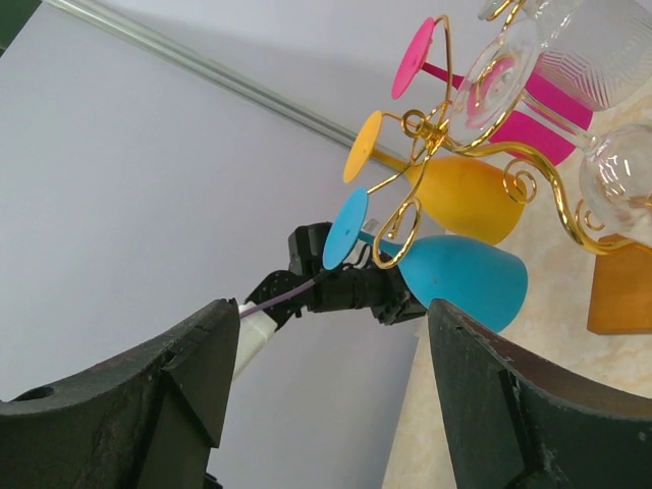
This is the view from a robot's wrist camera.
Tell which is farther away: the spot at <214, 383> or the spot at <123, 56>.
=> It would be the spot at <123, 56>.
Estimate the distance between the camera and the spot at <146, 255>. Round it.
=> The spot at <146, 255> sits about 82 cm away.
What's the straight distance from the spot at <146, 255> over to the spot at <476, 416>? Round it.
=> It comes to 80 cm.
